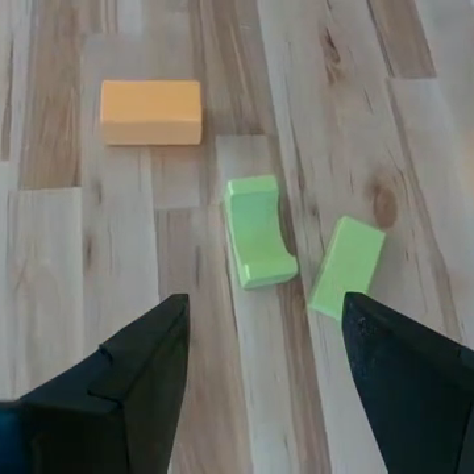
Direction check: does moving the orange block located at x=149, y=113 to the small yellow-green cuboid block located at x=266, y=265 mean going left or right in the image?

Right

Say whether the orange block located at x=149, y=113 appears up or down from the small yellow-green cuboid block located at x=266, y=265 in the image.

Up

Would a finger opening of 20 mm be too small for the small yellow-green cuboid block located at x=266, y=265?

Yes

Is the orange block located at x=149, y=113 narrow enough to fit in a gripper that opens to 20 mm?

No

